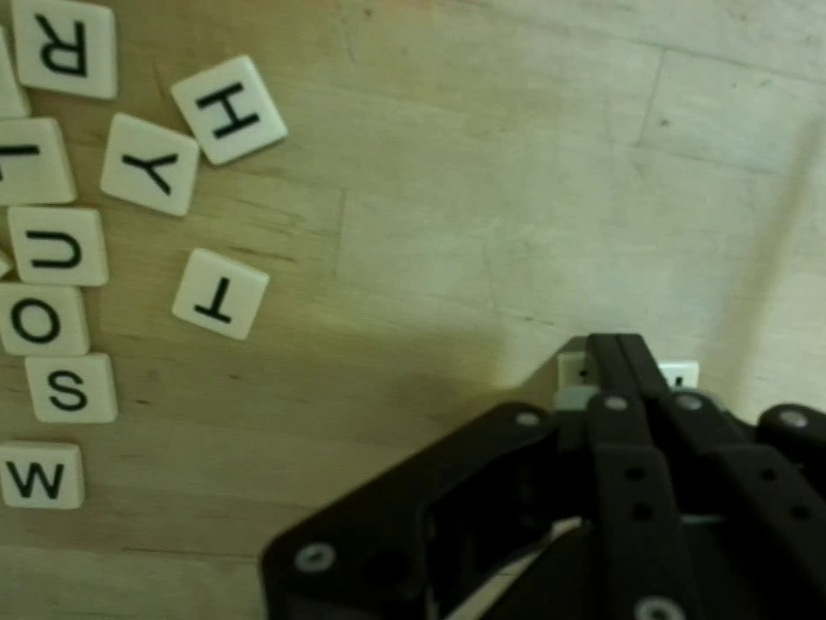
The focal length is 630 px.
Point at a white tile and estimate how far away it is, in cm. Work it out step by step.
Location: (223, 97)
Endpoints: (191, 129), (268, 92)
Size in the image = sqrt((268 - 191)^2 + (129 - 92)^2) = 85 px
Real size: about 1.9 cm
Depth = focal length * real size / size in the image = 630 * 1.9 / 85 = 14.1 cm
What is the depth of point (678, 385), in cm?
17.9
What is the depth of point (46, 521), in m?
0.178
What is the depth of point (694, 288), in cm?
17.1
